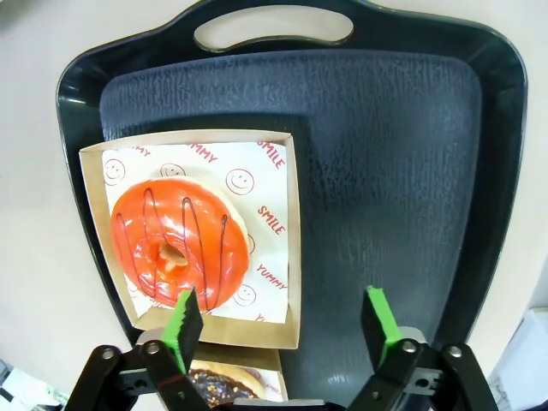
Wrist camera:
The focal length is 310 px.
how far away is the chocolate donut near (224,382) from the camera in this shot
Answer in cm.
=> Roughly 24 cm from the viewpoint.
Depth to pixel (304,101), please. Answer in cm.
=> I'd say 17 cm.
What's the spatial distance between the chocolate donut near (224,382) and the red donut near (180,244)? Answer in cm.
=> Around 15 cm, point to point.
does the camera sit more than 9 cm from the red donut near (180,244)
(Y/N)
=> Y
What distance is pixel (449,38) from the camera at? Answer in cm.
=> 13 cm, roughly.
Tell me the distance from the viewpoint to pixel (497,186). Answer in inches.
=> The camera is 6 in from pixel (497,186).
